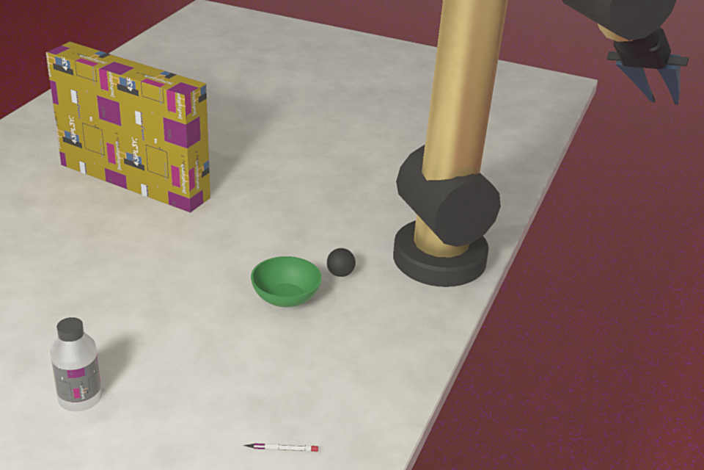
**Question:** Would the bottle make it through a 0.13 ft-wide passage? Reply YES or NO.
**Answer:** NO

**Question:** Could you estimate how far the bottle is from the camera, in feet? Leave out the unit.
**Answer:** 4

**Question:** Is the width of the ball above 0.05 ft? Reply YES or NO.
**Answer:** YES

